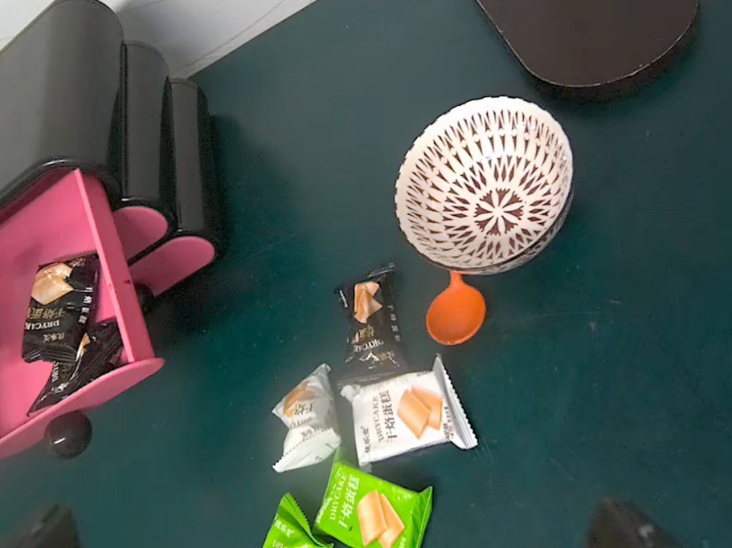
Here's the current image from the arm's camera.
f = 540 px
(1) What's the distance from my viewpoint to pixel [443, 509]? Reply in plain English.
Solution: That's 0.346 metres.
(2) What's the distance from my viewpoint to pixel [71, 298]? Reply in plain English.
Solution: That's 0.390 metres.
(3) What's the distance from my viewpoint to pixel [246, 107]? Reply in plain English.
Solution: That's 0.565 metres.
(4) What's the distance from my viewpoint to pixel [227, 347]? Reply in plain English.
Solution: That's 0.464 metres.
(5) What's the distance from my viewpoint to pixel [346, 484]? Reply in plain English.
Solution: That's 0.370 metres.
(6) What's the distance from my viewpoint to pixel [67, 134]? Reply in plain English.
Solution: That's 0.387 metres.
